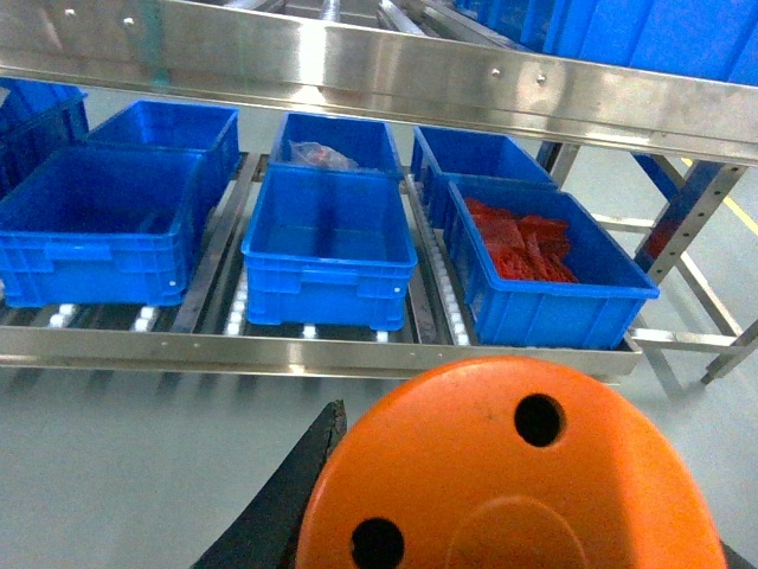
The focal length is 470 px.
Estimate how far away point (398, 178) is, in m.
1.210
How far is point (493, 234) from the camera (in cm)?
116.5
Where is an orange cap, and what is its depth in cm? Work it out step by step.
Position in the image: (508, 474)
Endpoints: (327, 462), (683, 462)
Size in the image = 683 − 327 = 356 px
Actual size ≈ 5.5 cm
Distance = focal length × actual size / size in the image = 470 × 5.5 / 356 = 7.3 cm
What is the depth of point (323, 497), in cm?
7.0
